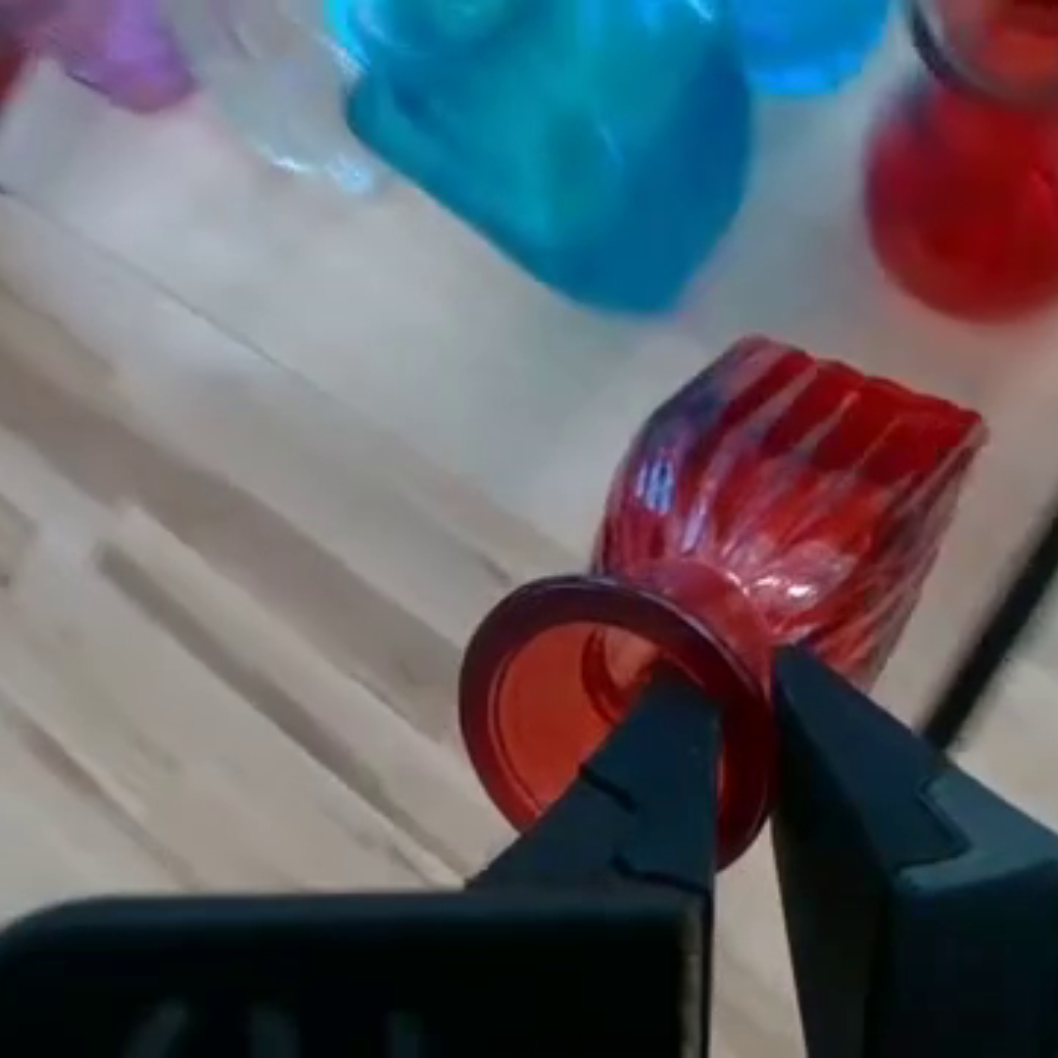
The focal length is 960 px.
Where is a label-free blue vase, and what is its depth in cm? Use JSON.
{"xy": [553, 107], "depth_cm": 18.4}
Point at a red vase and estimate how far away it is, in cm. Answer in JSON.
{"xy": [1012, 145], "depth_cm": 20.1}
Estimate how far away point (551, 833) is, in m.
0.065
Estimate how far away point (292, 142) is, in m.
0.325
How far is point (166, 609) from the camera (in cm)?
50.1
